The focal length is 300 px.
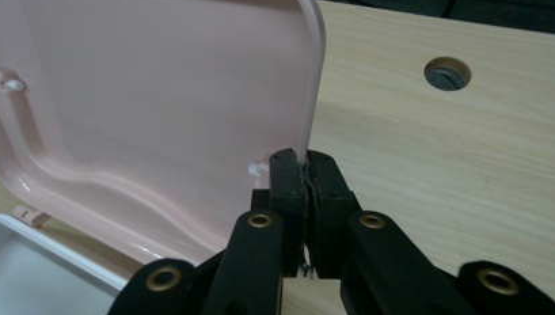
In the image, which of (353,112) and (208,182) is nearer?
(208,182)

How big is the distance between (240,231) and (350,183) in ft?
0.820

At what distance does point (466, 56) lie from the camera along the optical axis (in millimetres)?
344

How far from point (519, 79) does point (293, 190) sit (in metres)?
0.366

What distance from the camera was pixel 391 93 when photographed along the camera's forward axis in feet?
1.112

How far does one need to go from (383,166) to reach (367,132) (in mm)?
42

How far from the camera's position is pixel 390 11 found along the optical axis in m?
0.390

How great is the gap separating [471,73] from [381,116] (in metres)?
0.114

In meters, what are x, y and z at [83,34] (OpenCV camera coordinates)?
(-0.115, -0.073, 0.172)

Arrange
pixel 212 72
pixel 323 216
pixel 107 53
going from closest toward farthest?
pixel 323 216
pixel 212 72
pixel 107 53

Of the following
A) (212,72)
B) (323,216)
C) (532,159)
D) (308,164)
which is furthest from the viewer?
(532,159)

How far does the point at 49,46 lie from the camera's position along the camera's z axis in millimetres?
183

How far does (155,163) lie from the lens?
0.607 feet

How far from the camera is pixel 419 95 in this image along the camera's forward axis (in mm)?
332

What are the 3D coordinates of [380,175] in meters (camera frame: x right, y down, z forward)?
(0.105, 0.019, 0.302)

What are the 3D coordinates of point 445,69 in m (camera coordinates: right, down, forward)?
(0.202, -0.105, 0.353)

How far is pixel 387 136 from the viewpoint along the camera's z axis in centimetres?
31.8

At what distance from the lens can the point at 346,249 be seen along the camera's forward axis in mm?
76

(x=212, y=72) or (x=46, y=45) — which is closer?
(x=212, y=72)

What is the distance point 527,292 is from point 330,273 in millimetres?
41

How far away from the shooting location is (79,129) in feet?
0.646

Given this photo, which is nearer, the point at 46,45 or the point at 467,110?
the point at 46,45

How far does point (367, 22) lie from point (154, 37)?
31.8 centimetres
